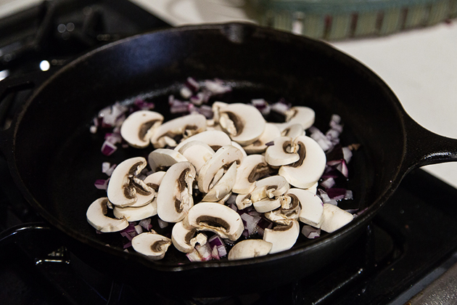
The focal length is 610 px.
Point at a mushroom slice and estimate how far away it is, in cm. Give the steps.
Location: (215, 220)
Edges: (188, 213), (243, 227)
Size in the image = √((243 − 188)² + (227 − 213)²) = 57 px
True size ≈ 3.3 cm
Depth = focal length × true size ÷ size in the image = 610 × 3.3 ÷ 57 = 35.3 cm
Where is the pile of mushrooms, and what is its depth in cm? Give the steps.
Location: (219, 180)
Edges: (108, 186), (321, 173)
Size in the image = √((321 − 108)² + (186 − 173)²) = 213 px
True size ≈ 13.3 cm
Depth = focal length × true size ÷ size in the image = 610 × 13.3 ÷ 213 = 38.1 cm
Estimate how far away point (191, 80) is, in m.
0.492
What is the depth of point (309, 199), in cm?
37.0
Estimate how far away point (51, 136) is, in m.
0.441
